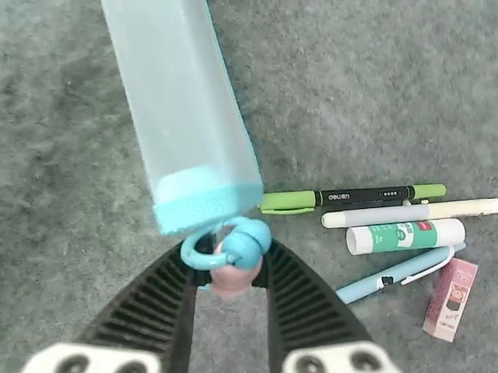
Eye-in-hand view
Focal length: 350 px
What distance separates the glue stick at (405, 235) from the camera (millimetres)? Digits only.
254
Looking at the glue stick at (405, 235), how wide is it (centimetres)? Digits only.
1.8
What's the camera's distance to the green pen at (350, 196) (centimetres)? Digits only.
25.5
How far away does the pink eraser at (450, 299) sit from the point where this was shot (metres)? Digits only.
0.258
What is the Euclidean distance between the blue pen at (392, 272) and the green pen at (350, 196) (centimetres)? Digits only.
6.5
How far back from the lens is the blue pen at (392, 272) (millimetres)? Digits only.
260
